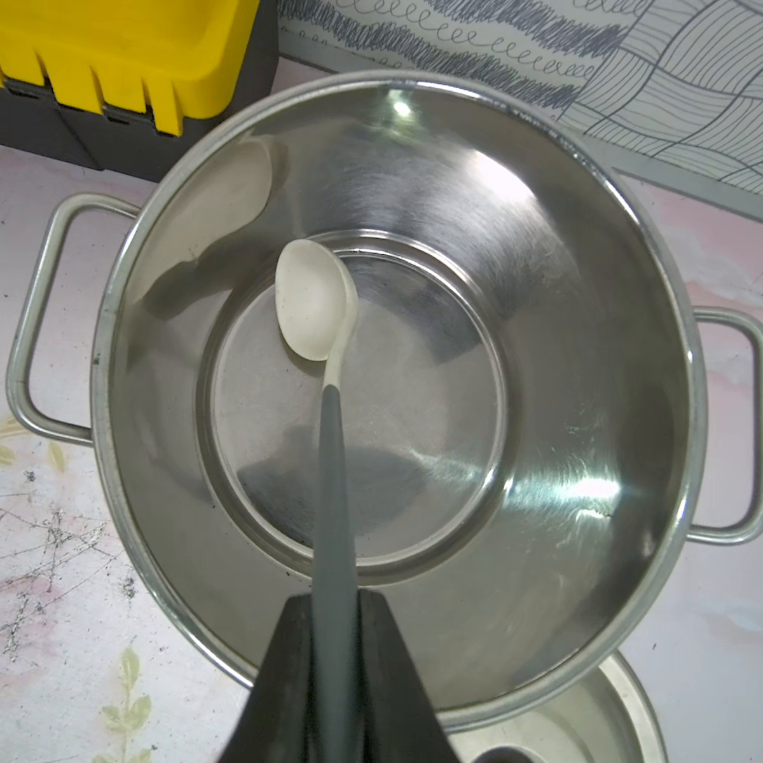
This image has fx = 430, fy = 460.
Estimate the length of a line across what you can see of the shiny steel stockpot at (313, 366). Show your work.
Real size: about 26.4 cm
Edge pixels: (107, 287), (694, 513)
Size in pixels = sqrt((694 - 107)^2 + (513 - 287)^2) = 629 px
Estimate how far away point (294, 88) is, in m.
0.195
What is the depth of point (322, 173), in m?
0.250
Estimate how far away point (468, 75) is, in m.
0.391
